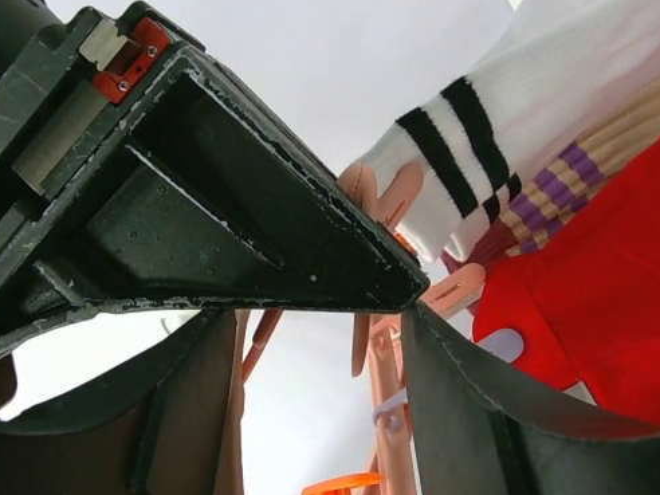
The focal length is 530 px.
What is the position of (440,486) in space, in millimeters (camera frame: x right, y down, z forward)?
(20, 44, 96)

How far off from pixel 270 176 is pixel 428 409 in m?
0.062

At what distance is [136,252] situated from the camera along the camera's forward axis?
12.7 centimetres

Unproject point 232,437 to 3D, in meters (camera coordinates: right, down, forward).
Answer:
(-0.024, 0.047, 0.128)

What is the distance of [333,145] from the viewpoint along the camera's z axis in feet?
2.116

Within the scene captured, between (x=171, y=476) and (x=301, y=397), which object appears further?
(x=301, y=397)

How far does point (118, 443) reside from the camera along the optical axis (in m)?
0.064

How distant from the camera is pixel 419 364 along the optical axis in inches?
4.57

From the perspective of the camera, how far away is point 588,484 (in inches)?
1.90

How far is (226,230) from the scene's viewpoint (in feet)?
0.408

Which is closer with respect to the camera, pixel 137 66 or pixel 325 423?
pixel 137 66

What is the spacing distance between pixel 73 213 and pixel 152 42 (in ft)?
0.138

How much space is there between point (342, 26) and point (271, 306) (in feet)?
1.853

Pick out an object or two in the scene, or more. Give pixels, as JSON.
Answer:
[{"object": "red sock", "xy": [643, 309]}]

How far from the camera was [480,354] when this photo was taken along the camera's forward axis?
100mm

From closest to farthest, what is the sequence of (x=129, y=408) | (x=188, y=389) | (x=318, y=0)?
(x=129, y=408) → (x=188, y=389) → (x=318, y=0)

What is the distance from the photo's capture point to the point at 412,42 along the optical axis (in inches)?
24.71
